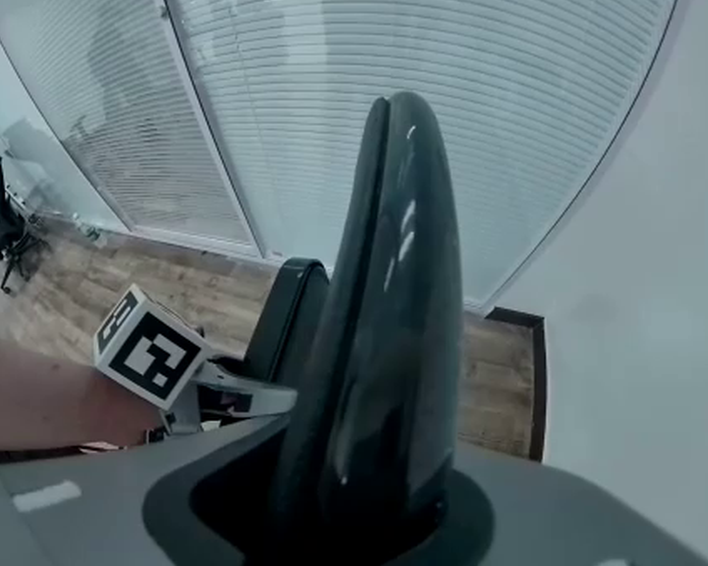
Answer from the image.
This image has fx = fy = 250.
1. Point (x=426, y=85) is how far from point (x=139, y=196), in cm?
143.3cm
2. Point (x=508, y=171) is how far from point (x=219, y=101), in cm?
84.6cm
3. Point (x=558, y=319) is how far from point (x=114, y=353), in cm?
136.2cm
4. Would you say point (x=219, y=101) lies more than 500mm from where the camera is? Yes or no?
yes
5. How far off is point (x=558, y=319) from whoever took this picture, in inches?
37.7in
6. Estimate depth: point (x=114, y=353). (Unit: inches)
5.2in
